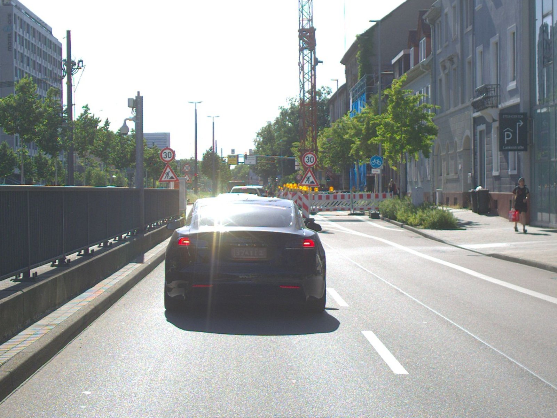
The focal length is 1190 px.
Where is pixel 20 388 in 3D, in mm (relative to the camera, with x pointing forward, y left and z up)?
(8650, 1878, -1298)

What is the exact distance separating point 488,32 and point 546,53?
33.8 ft

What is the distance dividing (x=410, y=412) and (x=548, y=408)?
106 cm

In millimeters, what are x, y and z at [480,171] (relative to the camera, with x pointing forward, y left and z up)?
(60864, -10276, 1910)

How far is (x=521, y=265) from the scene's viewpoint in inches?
1053

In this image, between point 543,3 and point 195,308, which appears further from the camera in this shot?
point 543,3

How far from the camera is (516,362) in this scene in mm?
11029

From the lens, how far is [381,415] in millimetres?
8209

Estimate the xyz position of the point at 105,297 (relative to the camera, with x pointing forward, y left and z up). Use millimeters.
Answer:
(14860, 2155, -1098)

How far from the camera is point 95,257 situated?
16.9 m

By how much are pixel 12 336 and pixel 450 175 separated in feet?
197

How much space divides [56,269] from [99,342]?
10.2ft

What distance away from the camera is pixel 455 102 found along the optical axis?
66.1 m

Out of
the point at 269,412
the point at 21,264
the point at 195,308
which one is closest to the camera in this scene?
the point at 269,412

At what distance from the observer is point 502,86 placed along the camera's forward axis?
53.4 metres

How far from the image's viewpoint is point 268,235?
534 inches

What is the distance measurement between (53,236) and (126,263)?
6.05 meters

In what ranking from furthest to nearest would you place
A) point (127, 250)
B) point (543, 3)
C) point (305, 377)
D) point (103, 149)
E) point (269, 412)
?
point (103, 149) > point (543, 3) > point (127, 250) > point (305, 377) > point (269, 412)

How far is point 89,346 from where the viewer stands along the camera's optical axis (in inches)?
448

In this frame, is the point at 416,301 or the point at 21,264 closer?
the point at 21,264

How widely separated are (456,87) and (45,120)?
25738mm

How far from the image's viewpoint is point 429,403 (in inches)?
348

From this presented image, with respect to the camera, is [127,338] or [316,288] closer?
[127,338]
